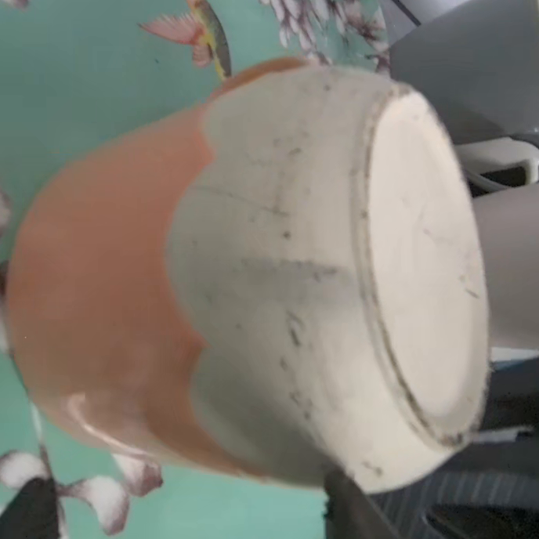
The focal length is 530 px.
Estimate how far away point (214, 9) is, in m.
0.23
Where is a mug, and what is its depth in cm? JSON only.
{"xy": [247, 323], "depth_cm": 9.1}
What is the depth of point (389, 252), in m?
0.09
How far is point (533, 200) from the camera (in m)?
0.26
